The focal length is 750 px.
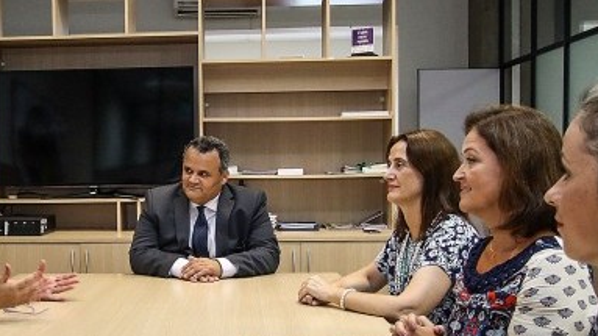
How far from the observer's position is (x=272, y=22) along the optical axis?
6635 mm

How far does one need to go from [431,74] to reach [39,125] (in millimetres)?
3232

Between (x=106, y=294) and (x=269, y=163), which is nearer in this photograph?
(x=106, y=294)

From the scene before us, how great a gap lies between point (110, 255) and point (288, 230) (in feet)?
4.04

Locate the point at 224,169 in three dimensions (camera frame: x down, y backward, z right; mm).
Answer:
(8, -3607, -361)

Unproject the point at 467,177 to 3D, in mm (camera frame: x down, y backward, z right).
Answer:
(27, -1978, 415)

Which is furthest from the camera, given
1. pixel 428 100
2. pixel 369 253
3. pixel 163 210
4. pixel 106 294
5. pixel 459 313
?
pixel 428 100

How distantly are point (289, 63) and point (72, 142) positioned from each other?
63.2 inches

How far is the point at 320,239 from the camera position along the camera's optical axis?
4.95 metres

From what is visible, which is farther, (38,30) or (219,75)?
(38,30)

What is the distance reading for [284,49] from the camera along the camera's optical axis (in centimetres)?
660

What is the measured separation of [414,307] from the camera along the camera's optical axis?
2.37 m

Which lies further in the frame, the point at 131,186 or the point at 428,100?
the point at 428,100

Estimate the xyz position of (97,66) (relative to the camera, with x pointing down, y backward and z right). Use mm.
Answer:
(-738, -5376, -1456)

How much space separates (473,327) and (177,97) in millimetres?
3642

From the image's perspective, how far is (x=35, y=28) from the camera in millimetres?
6577

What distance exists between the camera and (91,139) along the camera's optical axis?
5197 mm

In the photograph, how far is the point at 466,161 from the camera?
6.63 feet

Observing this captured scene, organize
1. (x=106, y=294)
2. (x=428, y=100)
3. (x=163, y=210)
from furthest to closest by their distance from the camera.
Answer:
1. (x=428, y=100)
2. (x=163, y=210)
3. (x=106, y=294)

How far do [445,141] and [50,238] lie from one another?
10.1 ft

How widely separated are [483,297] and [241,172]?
3.51 metres

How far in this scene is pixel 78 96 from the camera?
5187 mm

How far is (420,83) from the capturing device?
21.3 feet
